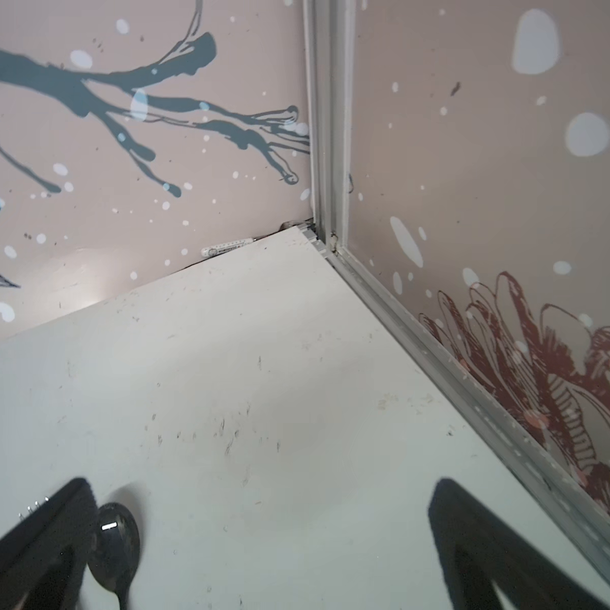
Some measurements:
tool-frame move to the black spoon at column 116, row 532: left: 4.4 inches; down: 6.9 inches; forward: 3.8 inches
